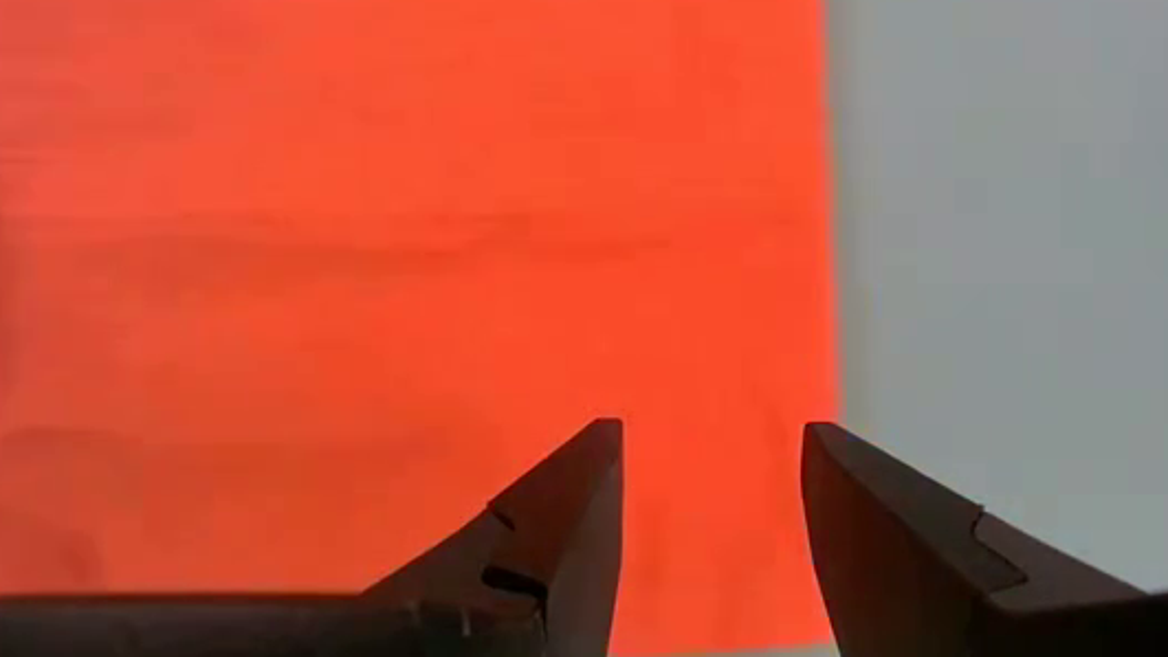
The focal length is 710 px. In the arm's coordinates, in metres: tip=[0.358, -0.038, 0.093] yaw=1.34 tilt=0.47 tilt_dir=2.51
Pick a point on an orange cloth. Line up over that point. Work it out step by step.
Orange cloth: pixel (379, 183)
Spot straight below the gripper: (622, 422)
Error right in the image ≈ -0.064 m
Error up in the image ≈ 0.062 m
Image right, in the arm's axes = (cos(yaw), sin(yaw)) = (cos(1.34), sin(1.34)) = (0.229, 0.973)
Image up, in the arm's axes = (-sin(yaw), cos(yaw)) = (-0.973, 0.229)
Move = error right · image right + error up · image up = -0.064 · (0.229, 0.973) + 0.062 · (-0.973, 0.229) = (-0.075, -0.048) m
Target = tip + move = (0.358, -0.038) + (-0.075, -0.048) = (0.283, -0.086) m
Distance to move = √((-0.075)² + (-0.048)²) = 0.089 m
Lined up already (within 0.02 m)? 0.089 ≥ 0.02, so no
